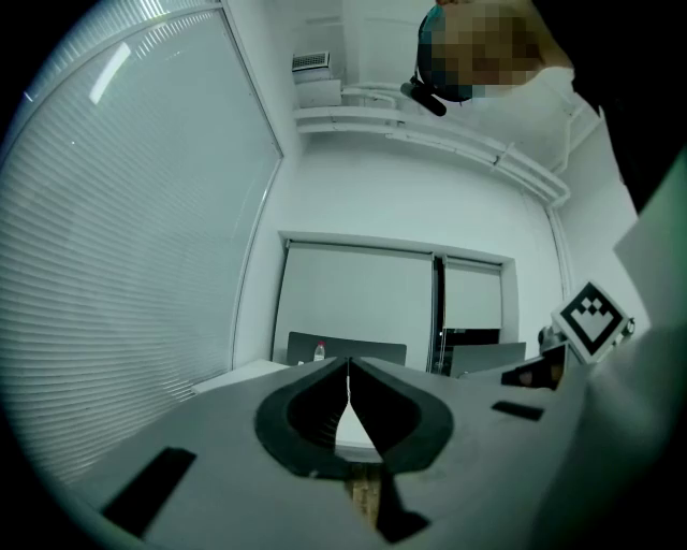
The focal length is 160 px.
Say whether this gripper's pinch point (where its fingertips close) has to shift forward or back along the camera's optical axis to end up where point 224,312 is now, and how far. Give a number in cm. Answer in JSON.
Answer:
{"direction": "forward", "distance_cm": 63.2}

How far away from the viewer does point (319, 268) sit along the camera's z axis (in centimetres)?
121.6

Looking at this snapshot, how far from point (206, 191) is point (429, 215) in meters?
1.404

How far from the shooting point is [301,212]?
47.12 inches

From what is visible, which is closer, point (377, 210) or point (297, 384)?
point (297, 384)

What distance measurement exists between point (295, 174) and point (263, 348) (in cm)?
146.0

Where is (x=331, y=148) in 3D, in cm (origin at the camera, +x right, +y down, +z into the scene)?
(-13.2, -125.0, 136.0)

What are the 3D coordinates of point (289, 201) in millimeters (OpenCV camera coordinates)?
(-455, -608, 1230)

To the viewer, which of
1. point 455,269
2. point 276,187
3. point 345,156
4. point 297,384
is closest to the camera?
point 297,384

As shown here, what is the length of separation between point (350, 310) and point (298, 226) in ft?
2.418

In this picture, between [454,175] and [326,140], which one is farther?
[326,140]

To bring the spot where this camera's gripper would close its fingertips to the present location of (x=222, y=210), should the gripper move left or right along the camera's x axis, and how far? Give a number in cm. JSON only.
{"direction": "left", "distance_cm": 61.8}

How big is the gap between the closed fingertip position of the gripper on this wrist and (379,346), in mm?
903

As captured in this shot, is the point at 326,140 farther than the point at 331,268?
Yes

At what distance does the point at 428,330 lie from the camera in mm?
1067

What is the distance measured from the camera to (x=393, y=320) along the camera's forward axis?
1100mm

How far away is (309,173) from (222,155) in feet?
2.753

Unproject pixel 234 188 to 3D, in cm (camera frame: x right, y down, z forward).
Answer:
(-59.0, -46.5, 71.0)

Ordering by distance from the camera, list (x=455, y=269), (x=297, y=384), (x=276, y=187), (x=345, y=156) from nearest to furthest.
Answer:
1. (x=297, y=384)
2. (x=276, y=187)
3. (x=455, y=269)
4. (x=345, y=156)

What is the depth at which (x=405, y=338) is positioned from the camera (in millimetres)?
1066

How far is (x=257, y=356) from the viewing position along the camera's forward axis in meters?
0.977

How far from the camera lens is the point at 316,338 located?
0.947m

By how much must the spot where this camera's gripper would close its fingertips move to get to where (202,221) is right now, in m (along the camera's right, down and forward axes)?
(-0.637, -0.289, 0.452)

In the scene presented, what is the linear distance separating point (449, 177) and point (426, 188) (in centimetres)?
31.7

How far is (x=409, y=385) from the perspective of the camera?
0.209 ft

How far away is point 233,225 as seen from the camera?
2.485 ft

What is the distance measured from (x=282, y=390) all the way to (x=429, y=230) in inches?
50.59
